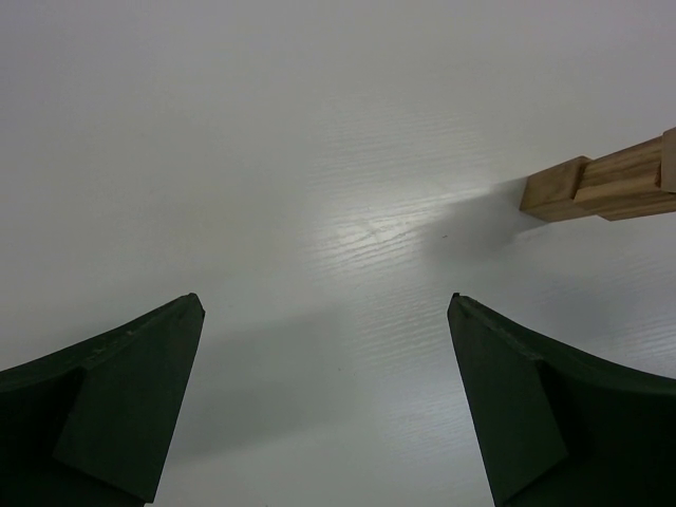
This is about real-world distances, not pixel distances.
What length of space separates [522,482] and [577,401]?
0.112ft

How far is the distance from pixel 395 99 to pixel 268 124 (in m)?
0.096

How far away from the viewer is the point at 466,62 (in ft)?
1.041

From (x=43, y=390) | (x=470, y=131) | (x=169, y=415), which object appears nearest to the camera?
(x=43, y=390)

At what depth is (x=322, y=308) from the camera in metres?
0.292

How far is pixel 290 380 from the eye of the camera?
0.287 metres

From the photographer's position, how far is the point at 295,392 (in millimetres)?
287

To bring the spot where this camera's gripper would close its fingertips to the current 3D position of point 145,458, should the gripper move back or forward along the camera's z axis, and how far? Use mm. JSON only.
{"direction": "back", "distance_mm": 42}

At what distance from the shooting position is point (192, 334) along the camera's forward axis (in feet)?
0.468

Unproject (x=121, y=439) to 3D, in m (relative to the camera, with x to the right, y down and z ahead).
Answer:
(-0.052, 0.044, 0.096)

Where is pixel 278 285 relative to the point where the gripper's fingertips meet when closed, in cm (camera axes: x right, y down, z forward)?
(-3.8, 0.4, 14.0)

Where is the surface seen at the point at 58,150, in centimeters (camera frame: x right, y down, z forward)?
(-18.9, -6.9, 27.3)

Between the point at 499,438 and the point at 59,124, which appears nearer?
the point at 499,438

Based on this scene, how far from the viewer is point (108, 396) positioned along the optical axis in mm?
91

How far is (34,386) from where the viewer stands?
0.070 metres

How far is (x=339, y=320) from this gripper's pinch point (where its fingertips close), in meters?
0.147

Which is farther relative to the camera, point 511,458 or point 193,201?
point 193,201

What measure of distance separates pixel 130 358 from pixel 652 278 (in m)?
0.379

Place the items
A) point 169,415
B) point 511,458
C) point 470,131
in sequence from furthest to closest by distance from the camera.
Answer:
point 470,131 → point 169,415 → point 511,458

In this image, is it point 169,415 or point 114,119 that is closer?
point 169,415

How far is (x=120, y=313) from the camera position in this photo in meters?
0.273

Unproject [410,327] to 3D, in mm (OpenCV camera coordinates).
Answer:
(50, 54, 300)

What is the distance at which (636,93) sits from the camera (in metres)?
0.337

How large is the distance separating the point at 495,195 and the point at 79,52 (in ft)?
1.023

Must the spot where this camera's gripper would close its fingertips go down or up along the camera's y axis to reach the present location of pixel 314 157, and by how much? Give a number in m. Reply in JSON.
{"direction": "up", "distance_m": 0.087}

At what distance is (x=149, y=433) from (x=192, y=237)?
0.189 meters

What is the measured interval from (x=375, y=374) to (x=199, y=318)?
6.84 inches
